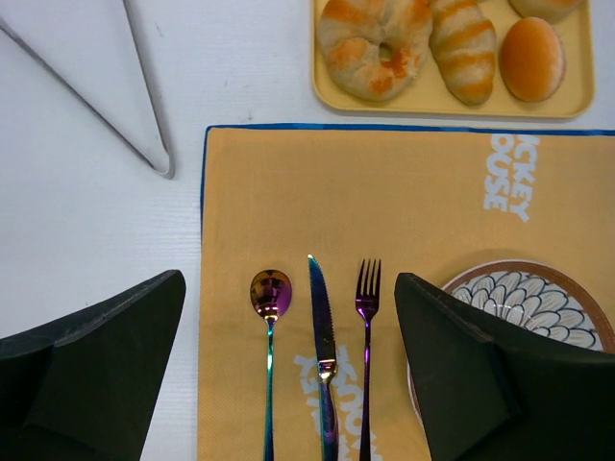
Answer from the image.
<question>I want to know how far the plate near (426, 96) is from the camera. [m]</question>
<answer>It's about 0.397 m away.</answer>
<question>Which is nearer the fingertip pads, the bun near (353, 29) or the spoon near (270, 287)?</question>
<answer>Should be the spoon.</answer>
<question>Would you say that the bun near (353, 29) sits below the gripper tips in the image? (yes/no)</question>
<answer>No.</answer>
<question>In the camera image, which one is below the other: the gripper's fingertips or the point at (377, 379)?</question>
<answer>The point at (377, 379) appears below the gripper's fingertips in the camera image.</answer>
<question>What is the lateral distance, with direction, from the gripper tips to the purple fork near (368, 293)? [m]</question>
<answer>Just about 0.069 m right.</answer>
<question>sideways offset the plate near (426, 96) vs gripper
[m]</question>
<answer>Around 0.134 m right.</answer>
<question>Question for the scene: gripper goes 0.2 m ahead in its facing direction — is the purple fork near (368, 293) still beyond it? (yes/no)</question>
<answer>no</answer>
